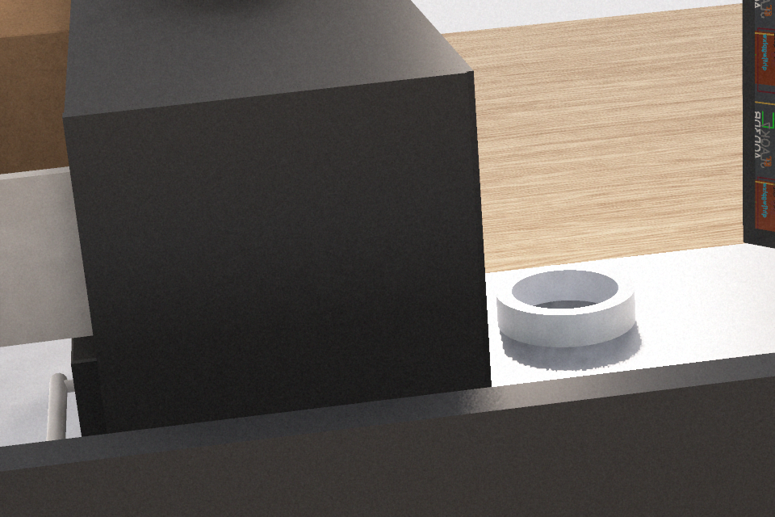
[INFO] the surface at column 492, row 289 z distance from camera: 1.31 metres
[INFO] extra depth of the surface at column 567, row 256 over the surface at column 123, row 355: 2.96 metres
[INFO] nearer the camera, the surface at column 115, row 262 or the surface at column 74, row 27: the surface at column 115, row 262
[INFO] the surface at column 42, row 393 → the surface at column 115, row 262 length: 0.51 metres
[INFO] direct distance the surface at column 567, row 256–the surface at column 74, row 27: 2.89 metres
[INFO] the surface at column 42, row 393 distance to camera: 1.19 metres
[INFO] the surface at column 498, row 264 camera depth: 3.67 metres
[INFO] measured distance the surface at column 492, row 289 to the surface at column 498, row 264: 2.36 metres
